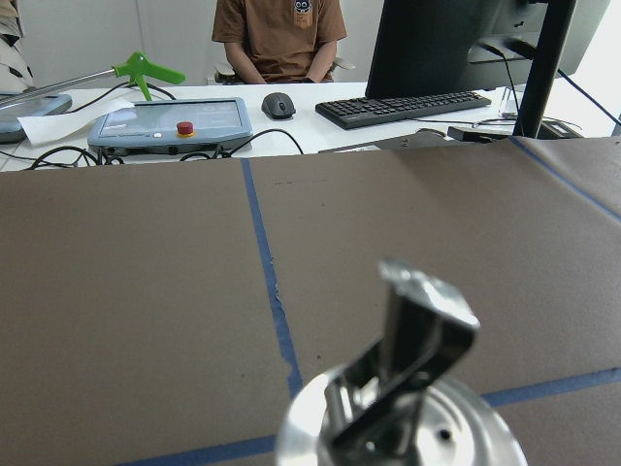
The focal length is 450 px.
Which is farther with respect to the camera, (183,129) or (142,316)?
(183,129)

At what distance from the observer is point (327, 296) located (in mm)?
376

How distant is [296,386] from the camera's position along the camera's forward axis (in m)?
0.30

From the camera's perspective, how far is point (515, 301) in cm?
38.2

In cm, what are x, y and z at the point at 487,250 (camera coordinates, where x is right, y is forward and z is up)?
(17.3, 44.2, -1.9)

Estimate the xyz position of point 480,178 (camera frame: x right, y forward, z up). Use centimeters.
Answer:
(21.7, 57.5, 6.8)

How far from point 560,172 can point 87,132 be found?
825 mm

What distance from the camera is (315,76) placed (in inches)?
72.12

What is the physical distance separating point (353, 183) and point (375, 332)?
246mm

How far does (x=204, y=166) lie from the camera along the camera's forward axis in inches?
22.34

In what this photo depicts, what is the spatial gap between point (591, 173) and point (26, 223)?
0.68 meters

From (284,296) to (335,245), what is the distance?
8.9cm

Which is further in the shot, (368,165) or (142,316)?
(368,165)

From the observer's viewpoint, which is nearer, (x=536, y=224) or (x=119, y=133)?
(x=536, y=224)

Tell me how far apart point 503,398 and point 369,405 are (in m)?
0.17

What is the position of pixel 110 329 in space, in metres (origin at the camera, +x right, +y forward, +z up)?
(-0.150, 0.335, -0.073)

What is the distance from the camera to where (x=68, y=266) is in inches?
15.45

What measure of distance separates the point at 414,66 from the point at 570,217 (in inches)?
13.22

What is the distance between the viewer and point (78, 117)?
90.6 centimetres

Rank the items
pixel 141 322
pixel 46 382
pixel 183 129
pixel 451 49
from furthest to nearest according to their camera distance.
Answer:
pixel 183 129 > pixel 451 49 > pixel 141 322 > pixel 46 382

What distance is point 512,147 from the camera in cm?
66.0

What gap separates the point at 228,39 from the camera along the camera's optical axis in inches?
71.51

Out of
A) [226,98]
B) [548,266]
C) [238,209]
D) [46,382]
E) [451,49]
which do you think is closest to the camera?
[46,382]
